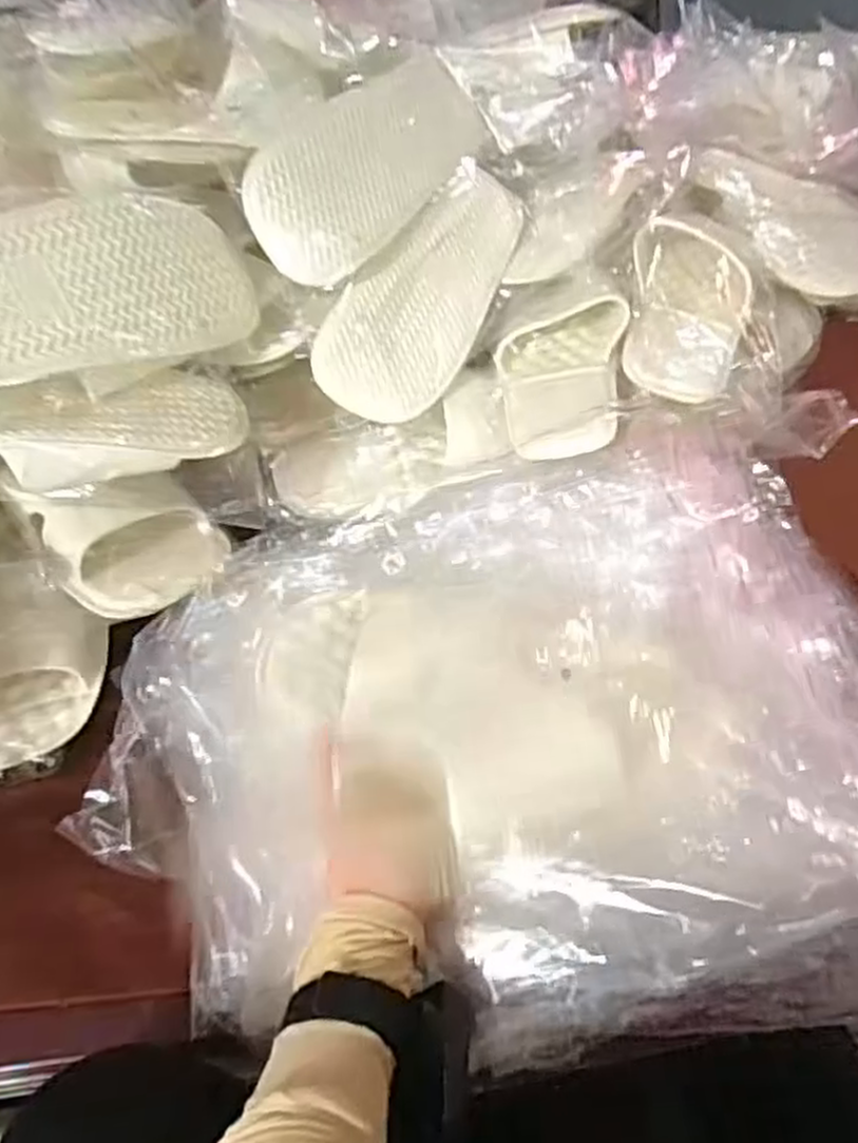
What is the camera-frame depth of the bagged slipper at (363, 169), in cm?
61.7
